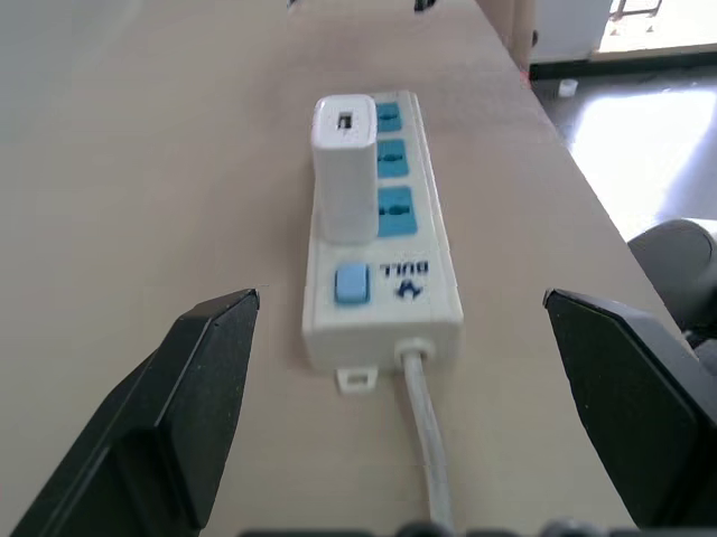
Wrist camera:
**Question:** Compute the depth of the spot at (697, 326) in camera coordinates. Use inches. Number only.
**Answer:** 12.2

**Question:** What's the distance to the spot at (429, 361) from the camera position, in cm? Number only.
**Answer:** 17.3

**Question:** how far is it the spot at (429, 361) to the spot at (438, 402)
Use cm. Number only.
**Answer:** 1.7

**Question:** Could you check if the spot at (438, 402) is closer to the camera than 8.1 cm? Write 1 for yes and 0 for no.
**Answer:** 0

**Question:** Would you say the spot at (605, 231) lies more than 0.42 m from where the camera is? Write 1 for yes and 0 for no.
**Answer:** 0

